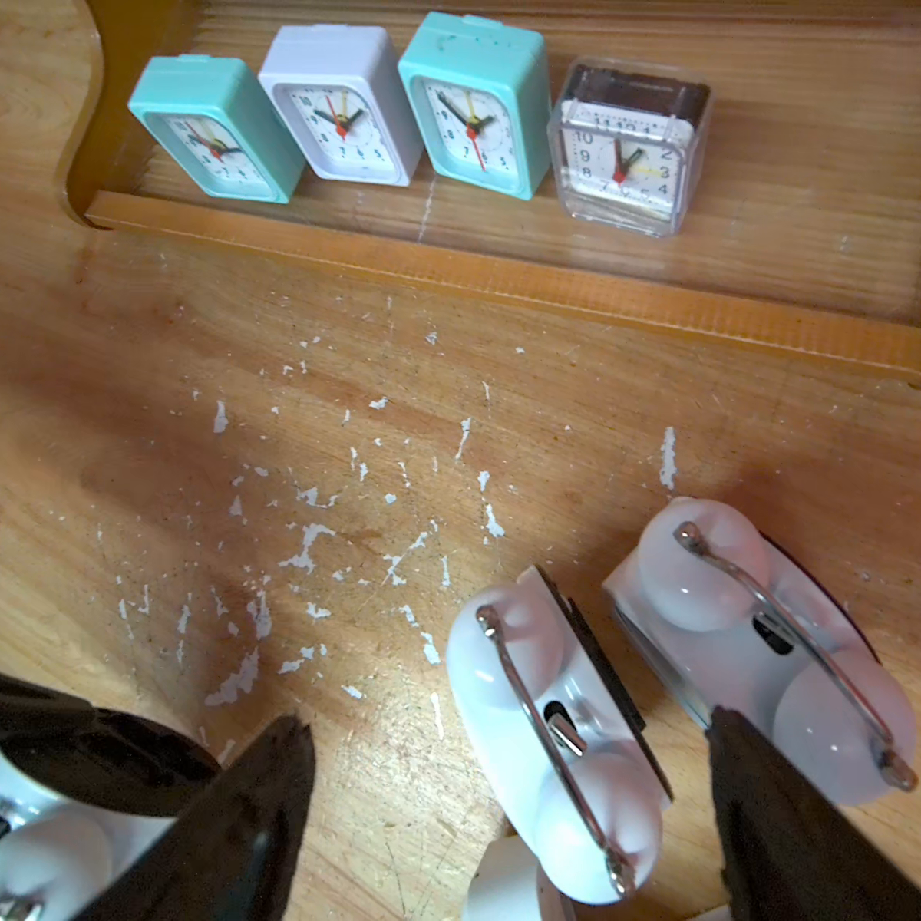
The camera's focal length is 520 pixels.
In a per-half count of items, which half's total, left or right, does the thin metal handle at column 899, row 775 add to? right
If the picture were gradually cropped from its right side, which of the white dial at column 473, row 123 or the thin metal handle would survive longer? the white dial
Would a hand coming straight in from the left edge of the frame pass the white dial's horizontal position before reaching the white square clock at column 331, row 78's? no
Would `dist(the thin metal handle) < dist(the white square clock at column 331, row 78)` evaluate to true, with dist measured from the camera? yes
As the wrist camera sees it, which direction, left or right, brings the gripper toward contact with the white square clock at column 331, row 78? left
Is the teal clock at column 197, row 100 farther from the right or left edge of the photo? right
